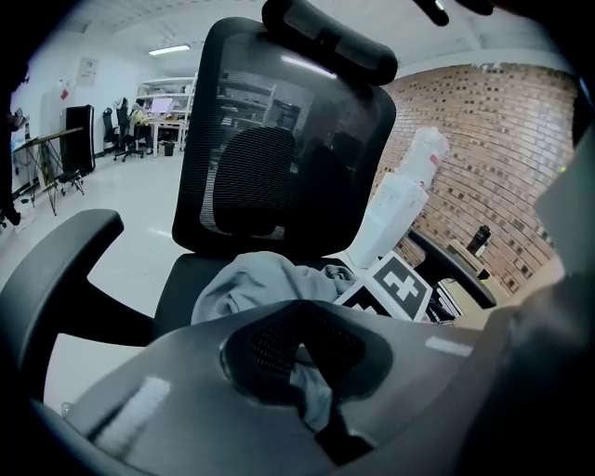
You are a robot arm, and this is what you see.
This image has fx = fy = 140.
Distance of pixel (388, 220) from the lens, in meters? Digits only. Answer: 1.140
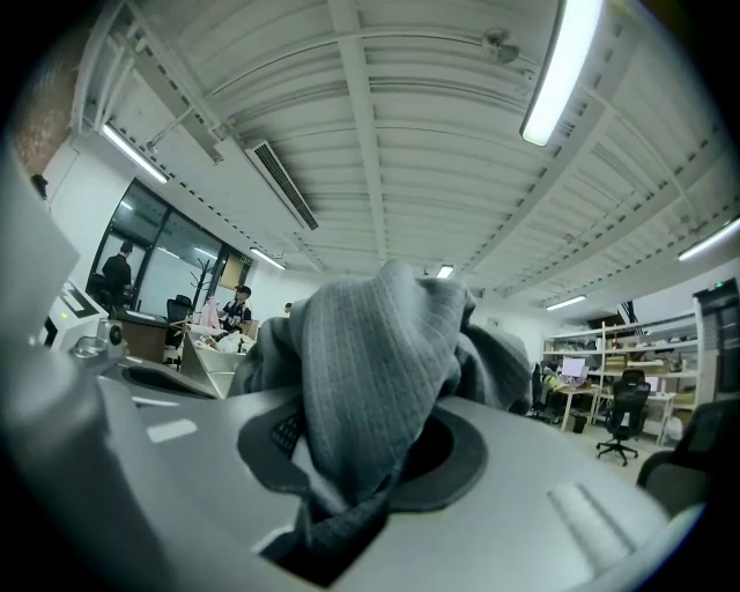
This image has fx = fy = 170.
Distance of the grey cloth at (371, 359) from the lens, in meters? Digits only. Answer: 0.072
